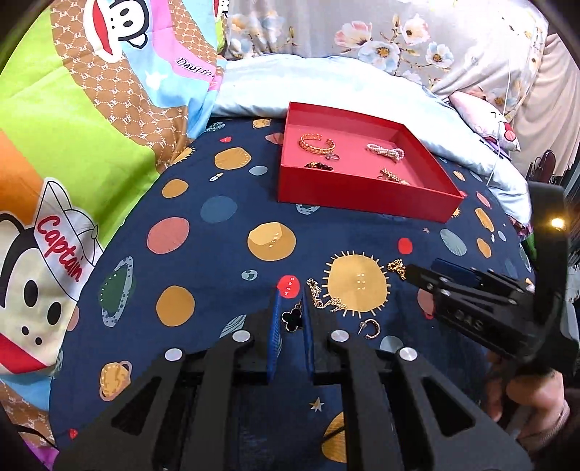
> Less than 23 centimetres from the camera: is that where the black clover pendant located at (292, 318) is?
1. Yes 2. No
1
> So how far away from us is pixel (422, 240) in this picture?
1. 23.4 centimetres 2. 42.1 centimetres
1
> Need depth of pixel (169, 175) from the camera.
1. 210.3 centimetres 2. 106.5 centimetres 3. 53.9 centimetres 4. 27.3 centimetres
4
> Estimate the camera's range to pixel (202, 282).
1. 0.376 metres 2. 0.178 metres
2
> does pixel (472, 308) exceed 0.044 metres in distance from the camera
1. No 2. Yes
2
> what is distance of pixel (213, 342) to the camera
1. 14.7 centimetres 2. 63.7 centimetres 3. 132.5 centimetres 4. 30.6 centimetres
1
